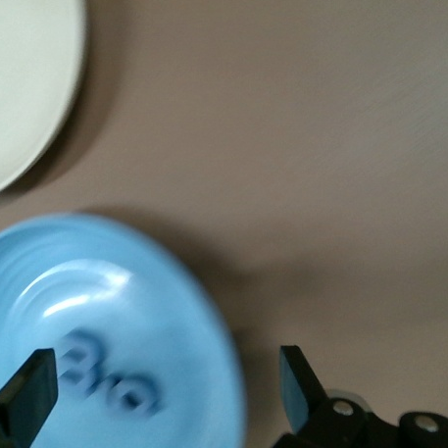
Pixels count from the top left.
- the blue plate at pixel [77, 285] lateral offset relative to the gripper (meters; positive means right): -0.060
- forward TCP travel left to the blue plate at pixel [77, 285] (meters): 0.071
